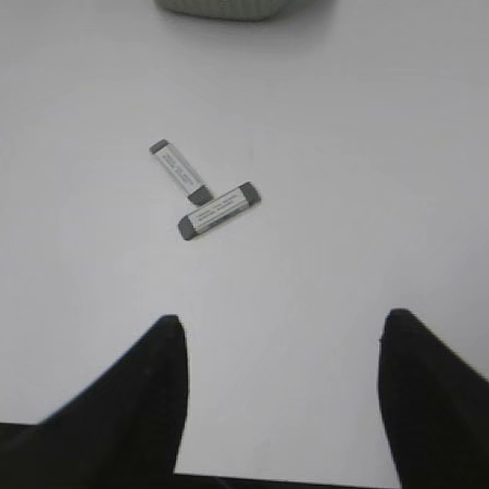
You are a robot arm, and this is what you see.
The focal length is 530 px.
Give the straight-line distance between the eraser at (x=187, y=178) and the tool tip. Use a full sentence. The Euclidean distance from the gripper fingertips to the eraser at (x=187, y=178) is 30.1 cm.
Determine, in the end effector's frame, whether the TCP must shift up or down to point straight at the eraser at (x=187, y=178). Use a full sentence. To aim directly at the eraser at (x=187, y=178), the end effector must shift, in its own frame, down.
